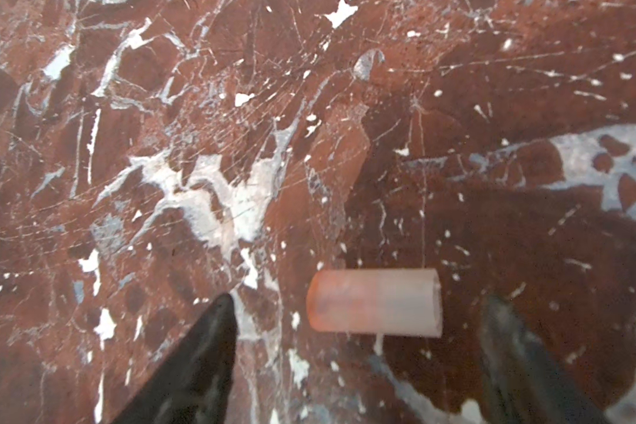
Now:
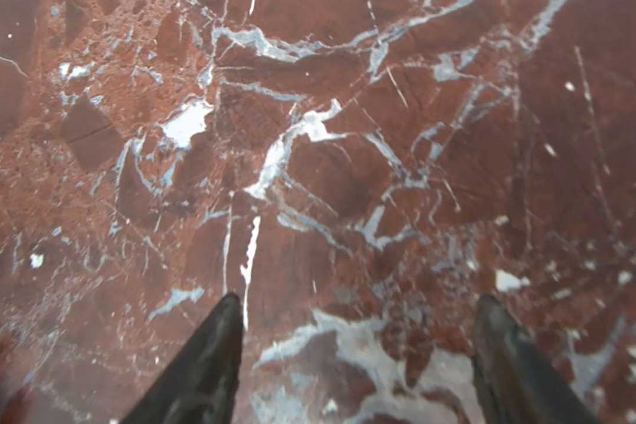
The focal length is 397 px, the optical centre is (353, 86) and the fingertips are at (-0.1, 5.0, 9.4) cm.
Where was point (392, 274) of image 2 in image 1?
[176, 118]
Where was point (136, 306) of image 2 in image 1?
[23, 192]
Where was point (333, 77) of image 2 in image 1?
[147, 4]
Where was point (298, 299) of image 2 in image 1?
[121, 153]
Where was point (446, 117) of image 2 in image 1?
[211, 8]
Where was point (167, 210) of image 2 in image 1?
[44, 123]
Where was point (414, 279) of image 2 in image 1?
[188, 117]
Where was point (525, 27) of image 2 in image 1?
out of view
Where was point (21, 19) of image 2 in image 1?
out of view
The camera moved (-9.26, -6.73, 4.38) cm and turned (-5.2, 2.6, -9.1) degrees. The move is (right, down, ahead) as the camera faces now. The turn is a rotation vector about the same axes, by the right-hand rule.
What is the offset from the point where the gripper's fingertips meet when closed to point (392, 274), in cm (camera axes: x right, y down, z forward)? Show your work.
Match in image 1: (176, 118)
Lens distortion: small
With the camera's turn undone = (176, 118) rotated by (5.2, -2.6, 9.1) degrees = (154, 52)
Parallax in x = 154 - 392 = -238 px
Pixels from centre = 154 - 353 = -199 px
Depth = (focal length * move right - pixels from centre * move ahead) / parallax = (397 * (-9.26) - (-199) * 4.38) / (-238) = (-3676.22 - (-871.62)) / (-238) = -2804.6 / (-238) = 11.8 cm
Right of the camera ~ 1.2 cm
Down from the camera ~ 5.2 cm
Offset = (right, down, depth) - fingertips = (1.2, 5.2, 11.8) - (-0.1, 5.0, 9.4) = (1.3, 0.2, 2.4) cm
If I closed now, would that point be between the fingertips? no
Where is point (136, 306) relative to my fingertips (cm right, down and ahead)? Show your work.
Match in image 1: (23, 192)
Lens distortion: small
With the camera's turn undone = (23, 192) rotated by (5.2, -2.6, 9.1) degrees = (-14, 102)
Parallax in y = 102 - 306 = -204 px
Pixels from centre = 102 - 86 = 16 px
Depth = (focal length * move down - pixels from centre * move ahead) / parallax = (397 * (-6.73) - 16 * 4.38) / (-204) = (-2671.81 - 70.08) / (-204) = -2741.89 / (-204) = 13.4 cm
Right of the camera ~ -7.3 cm
Down from the camera ~ 6.9 cm
Offset = (right, down, depth) - fingertips = (-7.3, 6.9, 13.4) - (-0.1, 5.0, 9.4) = (-7.2, 1.9, 4.0) cm
If I closed now, would that point be between the fingertips? no
